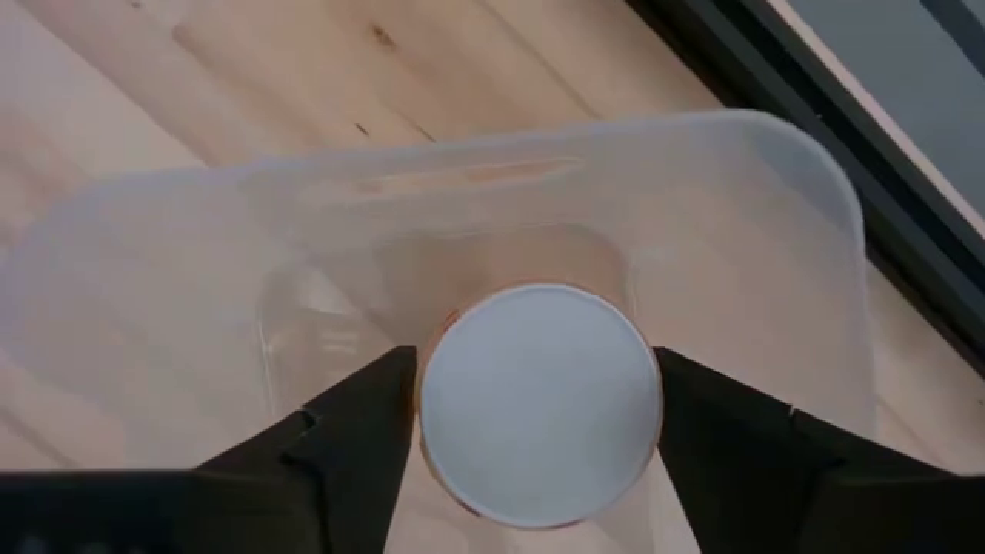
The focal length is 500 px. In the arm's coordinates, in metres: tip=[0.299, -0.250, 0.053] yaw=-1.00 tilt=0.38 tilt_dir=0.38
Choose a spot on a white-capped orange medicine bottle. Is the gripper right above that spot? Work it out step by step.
White-capped orange medicine bottle: at (537, 403)
Spot straight below the gripper: (539, 364)
Error right in the picture ≈ -0.004 m
Error up in the picture ≈ -0.005 m
Picture right, in the arm's axes = (cos(yaw), sin(yaw)) = (cos(-1.00), sin(-1.00)) = (0.540, -0.841)
Picture up, in the arm's axes = (-sin(yaw), cos(yaw)) = (0.841, 0.540)
Move = error right · picture right + error up · picture up = -0.004 · (0.540, -0.841) + (-0.005) · (0.841, 0.540) = (-0.006, 0.001) m
New position = tip + move = (0.299, -0.250) + (-0.006, 0.001) = (0.293, -0.249) m
Distance to move = √((-0.006)² + 0.001²) = 0.006 m
Lined up (within 0.02 m)? 0.006 < 0.02, so yes
